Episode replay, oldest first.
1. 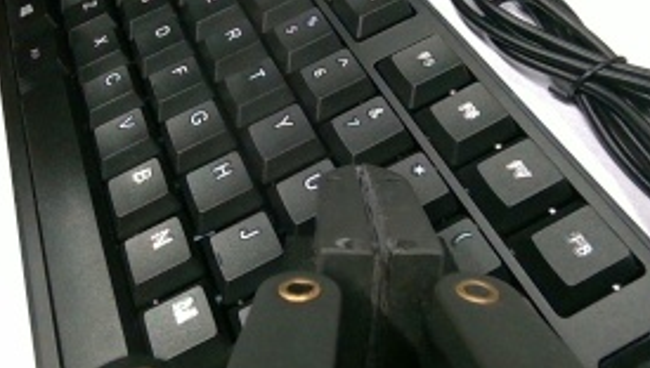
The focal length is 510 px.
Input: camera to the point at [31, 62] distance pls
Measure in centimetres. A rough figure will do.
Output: About 16 centimeters.
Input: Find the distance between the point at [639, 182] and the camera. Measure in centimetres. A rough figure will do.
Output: It's roughly 13 centimeters from the lens.
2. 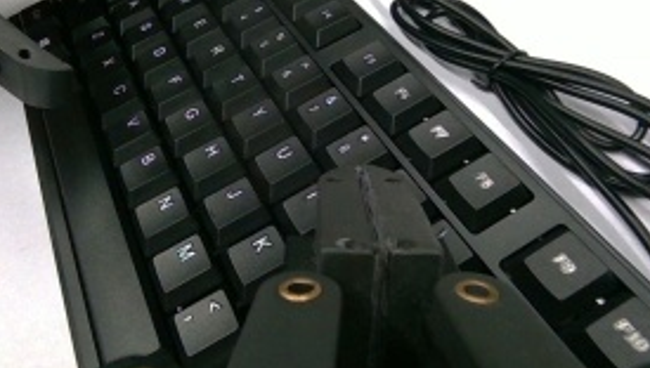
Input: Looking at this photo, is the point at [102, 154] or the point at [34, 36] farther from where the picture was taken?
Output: The point at [34, 36] sits farther back.
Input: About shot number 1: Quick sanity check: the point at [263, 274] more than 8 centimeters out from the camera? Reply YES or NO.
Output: YES
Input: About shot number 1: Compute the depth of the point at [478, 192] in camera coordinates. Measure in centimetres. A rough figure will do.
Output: Maybe 11 centimeters.
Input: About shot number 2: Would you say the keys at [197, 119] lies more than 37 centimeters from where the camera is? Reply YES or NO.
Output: NO
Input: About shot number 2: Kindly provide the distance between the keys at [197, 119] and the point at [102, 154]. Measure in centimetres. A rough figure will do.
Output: It comes to 4 centimeters.
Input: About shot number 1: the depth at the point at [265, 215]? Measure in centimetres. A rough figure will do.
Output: That's 12 centimeters.
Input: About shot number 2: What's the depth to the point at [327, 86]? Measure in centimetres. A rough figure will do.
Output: Maybe 16 centimeters.
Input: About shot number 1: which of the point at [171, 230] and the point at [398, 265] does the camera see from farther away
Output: the point at [171, 230]
